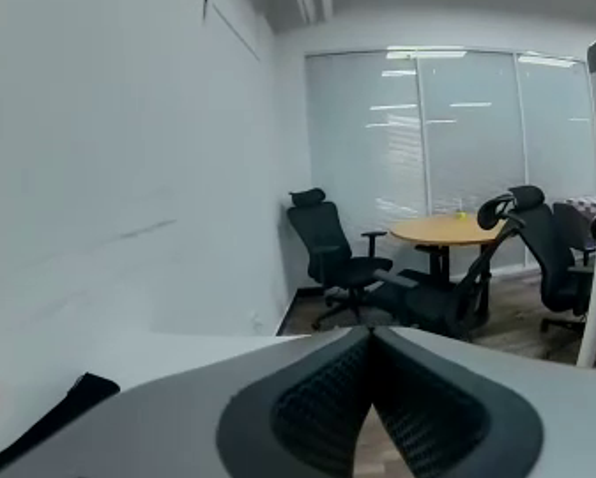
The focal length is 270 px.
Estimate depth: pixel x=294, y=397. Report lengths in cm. 7.3 cm.
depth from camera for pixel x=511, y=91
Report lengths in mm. 1870 mm.
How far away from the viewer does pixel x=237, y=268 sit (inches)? 61.2 in.
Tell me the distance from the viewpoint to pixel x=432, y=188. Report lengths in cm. 230.2 cm.
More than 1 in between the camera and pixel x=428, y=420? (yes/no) Yes.
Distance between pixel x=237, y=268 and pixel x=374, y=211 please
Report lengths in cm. 146.8 cm.
